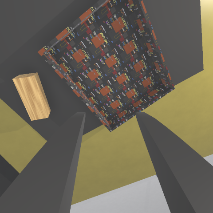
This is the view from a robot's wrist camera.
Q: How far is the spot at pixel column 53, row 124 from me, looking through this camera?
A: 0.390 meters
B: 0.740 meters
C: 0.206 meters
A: A
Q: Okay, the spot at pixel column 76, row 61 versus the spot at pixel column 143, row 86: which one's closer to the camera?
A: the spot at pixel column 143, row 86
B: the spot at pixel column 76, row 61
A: B
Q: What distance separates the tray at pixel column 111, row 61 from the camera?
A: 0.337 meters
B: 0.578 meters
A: A
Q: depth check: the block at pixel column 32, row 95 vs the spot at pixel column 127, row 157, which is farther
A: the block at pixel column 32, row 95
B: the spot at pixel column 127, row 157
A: B
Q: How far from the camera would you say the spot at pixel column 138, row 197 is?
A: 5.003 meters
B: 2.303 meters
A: B
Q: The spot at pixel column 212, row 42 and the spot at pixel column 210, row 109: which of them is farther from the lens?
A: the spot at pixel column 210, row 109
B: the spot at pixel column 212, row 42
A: A
